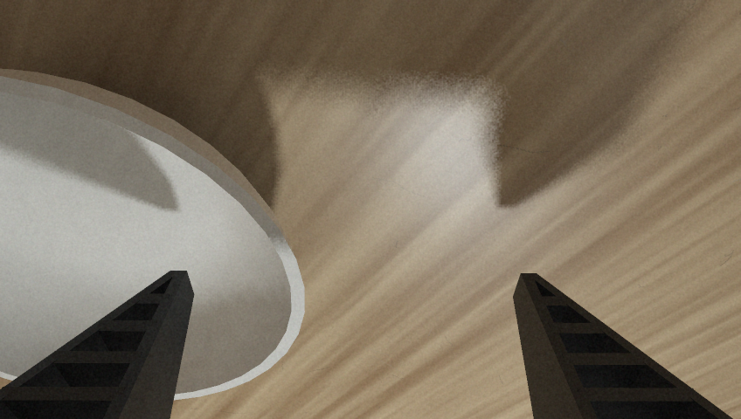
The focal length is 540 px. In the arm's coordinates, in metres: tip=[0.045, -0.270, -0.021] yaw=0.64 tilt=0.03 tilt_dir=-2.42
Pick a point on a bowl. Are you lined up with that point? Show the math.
Bowl: pixel (131, 230)
Going straight down, the gripper lands at: (357, 225)
Gap right in the picture ≈ -0.058 m
Gap up in the picture ≈ -0.001 m
Picture right, in the arm's axes = (cos(yaw), sin(yaw)) = (cos(0.64), sin(0.64)) = (0.802, 0.597)
Picture up, in the arm's axes = (-sin(yaw), cos(yaw)) = (-0.597, 0.802)
Move = gap right * picture right + gap up * picture up = -0.058 * (0.802, 0.597) + (-0.001) * (-0.597, 0.802) = (-0.046, -0.035) m
Goal = tip + move = (0.045, -0.270) + (-0.046, -0.035) = (-0.001, -0.305) m
Distance to move = sqrt((-0.046)^2 + (-0.035)^2) = 0.058 m
Lined up (within 0.02 m)? 0.058 >= 0.02, so no
